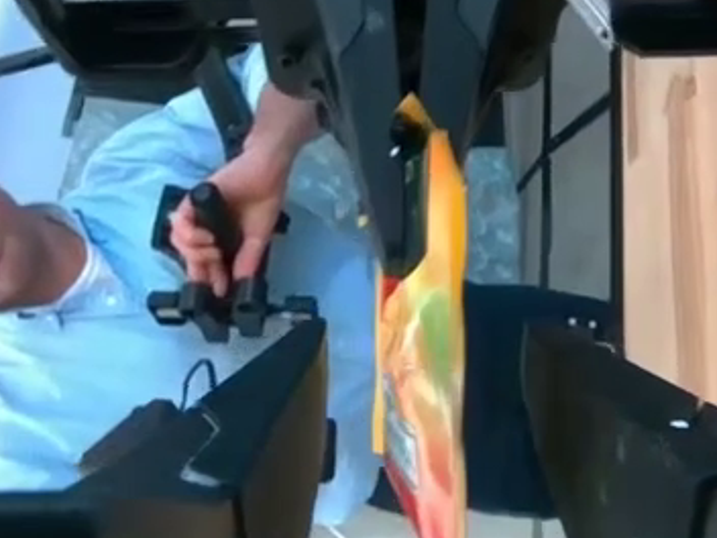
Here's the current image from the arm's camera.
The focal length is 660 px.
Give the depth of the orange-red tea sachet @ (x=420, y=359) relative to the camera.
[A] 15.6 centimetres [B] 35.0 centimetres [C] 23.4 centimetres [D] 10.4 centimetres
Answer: D
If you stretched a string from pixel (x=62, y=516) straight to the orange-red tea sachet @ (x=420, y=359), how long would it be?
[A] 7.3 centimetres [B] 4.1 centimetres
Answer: A
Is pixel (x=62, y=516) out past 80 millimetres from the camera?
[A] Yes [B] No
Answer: B
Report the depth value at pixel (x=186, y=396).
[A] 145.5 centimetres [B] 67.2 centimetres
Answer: B
